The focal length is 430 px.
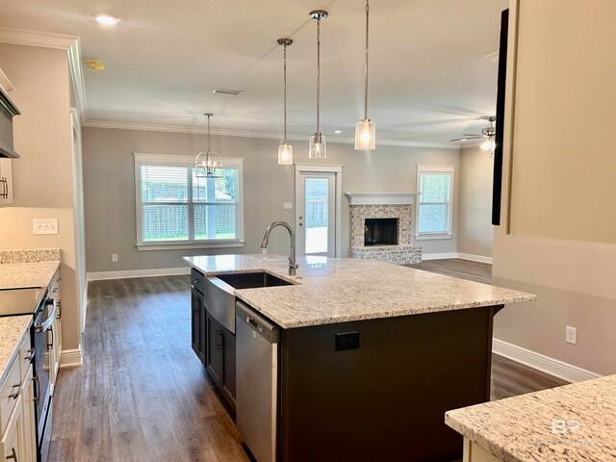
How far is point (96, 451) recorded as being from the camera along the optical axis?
239 cm

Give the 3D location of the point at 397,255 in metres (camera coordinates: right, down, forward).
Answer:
(1.85, 0.51, 9.02)

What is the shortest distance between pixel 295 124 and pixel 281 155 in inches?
152

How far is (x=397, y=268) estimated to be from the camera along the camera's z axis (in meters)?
3.22

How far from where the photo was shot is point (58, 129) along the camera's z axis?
3.34 meters

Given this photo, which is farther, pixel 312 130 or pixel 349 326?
pixel 312 130

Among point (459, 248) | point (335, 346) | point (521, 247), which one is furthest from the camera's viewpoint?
point (459, 248)

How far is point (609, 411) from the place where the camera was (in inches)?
39.7

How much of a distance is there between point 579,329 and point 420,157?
6881mm

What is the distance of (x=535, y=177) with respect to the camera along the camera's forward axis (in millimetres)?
490

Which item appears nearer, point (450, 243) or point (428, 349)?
point (428, 349)

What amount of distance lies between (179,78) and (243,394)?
3421 mm

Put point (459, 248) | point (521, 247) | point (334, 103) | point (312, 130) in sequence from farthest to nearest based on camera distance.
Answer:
point (459, 248) > point (312, 130) > point (334, 103) > point (521, 247)

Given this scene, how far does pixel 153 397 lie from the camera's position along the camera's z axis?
304 centimetres

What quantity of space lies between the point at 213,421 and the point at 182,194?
5.43 metres

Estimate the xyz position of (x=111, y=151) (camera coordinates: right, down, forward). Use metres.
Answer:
(-3.20, -1.29, 7.04)

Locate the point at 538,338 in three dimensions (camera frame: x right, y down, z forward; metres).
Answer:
(1.86, 0.87, 3.51)

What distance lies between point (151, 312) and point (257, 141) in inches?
160

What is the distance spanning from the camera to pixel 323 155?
136 inches

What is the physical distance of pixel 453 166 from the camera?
32.4 feet

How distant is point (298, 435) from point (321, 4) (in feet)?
8.28

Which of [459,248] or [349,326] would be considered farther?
[459,248]

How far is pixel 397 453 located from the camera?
214 centimetres
